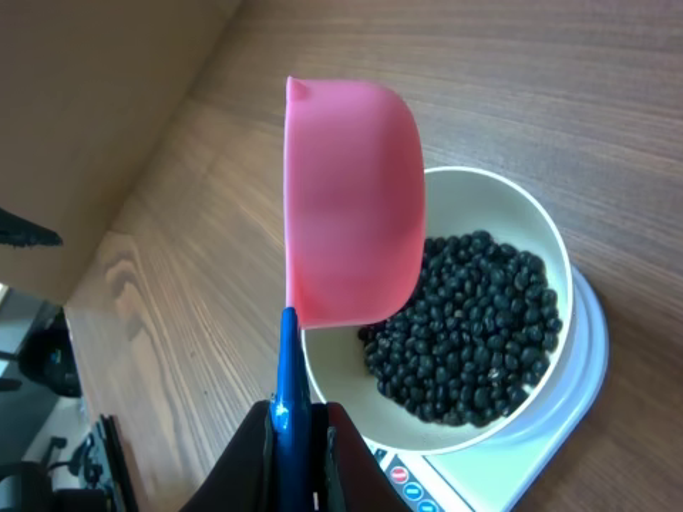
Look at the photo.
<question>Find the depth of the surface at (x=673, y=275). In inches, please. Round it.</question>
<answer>About 11 inches from the camera.</answer>
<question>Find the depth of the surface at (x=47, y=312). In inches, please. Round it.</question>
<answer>About 86 inches from the camera.</answer>
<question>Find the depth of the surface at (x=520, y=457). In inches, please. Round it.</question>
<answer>About 11 inches from the camera.</answer>
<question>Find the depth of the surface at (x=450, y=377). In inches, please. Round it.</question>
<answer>About 11 inches from the camera.</answer>
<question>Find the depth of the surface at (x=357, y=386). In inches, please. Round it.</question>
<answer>About 12 inches from the camera.</answer>
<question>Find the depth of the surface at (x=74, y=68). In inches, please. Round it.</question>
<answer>About 29 inches from the camera.</answer>
